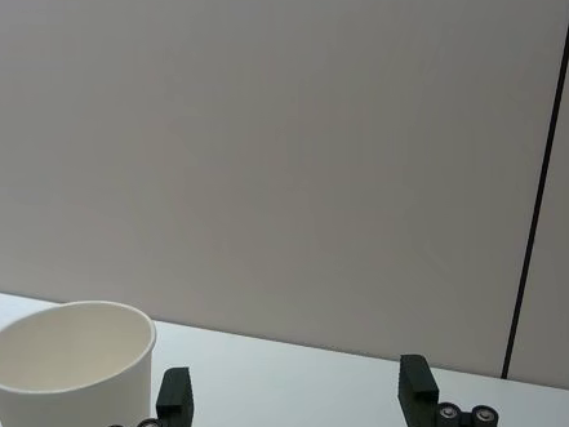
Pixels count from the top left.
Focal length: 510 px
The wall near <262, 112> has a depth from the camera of 394 millimeters.
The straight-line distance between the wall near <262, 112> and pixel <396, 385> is 241 millimeters.
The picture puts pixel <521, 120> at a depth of 346 millimeters.
